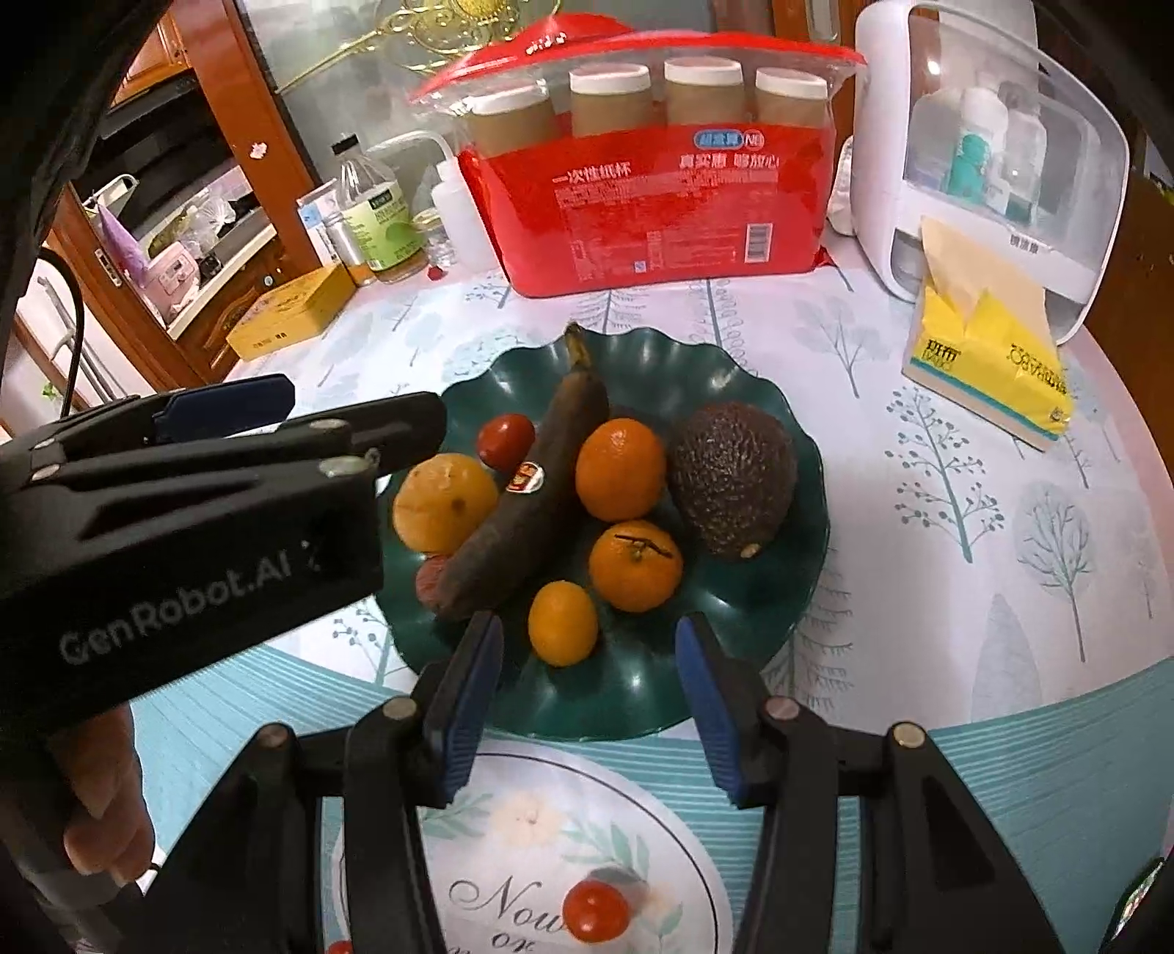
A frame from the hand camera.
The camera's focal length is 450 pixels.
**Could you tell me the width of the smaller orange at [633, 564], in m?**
I'd say 0.039 m.

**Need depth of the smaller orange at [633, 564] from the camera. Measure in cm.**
Close to 18.3 cm.

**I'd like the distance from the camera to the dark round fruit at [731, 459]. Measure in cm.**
The camera is 17.6 cm from the dark round fruit at [731, 459].

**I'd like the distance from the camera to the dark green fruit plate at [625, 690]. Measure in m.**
The dark green fruit plate at [625, 690] sits about 0.178 m away.

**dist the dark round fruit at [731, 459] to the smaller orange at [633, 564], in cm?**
Estimated: 5.9 cm.

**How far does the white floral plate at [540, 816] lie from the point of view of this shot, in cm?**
Roughly 16.6 cm.

